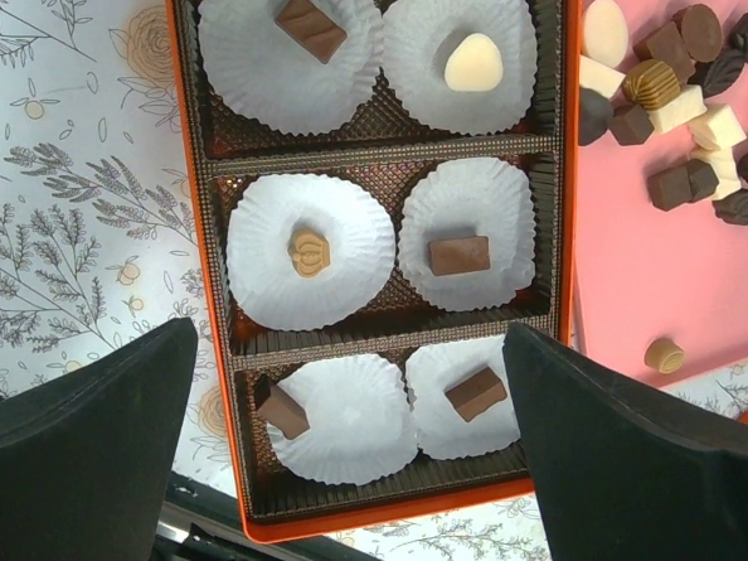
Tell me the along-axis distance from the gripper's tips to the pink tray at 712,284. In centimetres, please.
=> 15.9cm or so.
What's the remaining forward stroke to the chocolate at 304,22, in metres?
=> 0.198m more.
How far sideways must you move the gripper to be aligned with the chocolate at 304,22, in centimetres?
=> Roughly 2.8cm left.
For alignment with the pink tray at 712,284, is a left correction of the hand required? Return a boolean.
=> false
